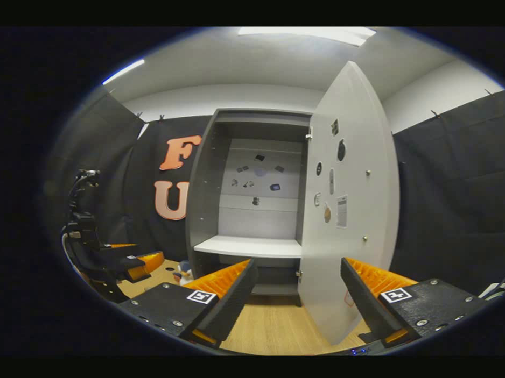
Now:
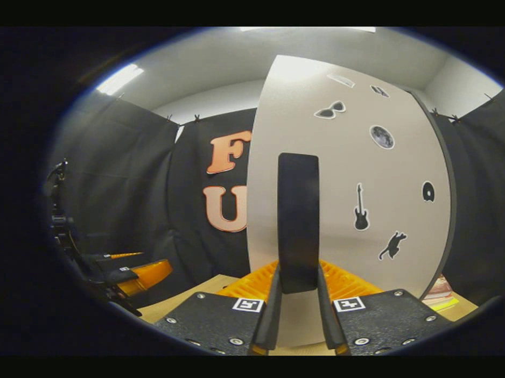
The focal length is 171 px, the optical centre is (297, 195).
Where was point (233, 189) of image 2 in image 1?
[178, 184]
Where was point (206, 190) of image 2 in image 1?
[156, 183]
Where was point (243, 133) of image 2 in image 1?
[194, 137]
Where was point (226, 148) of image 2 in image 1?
[178, 148]
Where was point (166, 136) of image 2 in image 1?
[132, 132]
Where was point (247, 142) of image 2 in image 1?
[196, 145]
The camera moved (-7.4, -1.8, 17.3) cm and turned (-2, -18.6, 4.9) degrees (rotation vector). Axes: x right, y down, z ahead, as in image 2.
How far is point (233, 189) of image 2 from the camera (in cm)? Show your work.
In image 1: (178, 184)
Lens distortion: too large to triangulate
Depth by eye ≈ 64.6 cm
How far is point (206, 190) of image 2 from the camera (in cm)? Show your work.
In image 1: (156, 183)
Lens distortion: too large to triangulate
Depth by eye ≈ 64.4 cm
